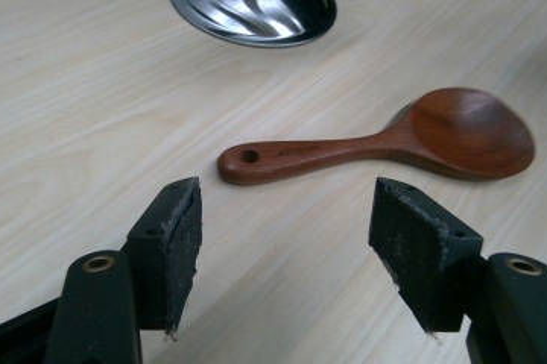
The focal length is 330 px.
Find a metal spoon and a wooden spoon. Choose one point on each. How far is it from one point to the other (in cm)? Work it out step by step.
Metal spoon: pixel (257, 23), depth ≈ 26.2 cm
Wooden spoon: pixel (461, 137), depth ≈ 22.2 cm
Gap in the image plane ≈ 16.8 cm
Depth gap = 26.2 - 22.2 = 4.0 cm
Total distance = √(gap in the image plane² + depth gap²) = √(16.8² + 4.0²) = 17.3 cm
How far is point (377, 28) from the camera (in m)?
0.292
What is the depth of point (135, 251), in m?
0.070
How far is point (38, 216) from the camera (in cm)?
16.0
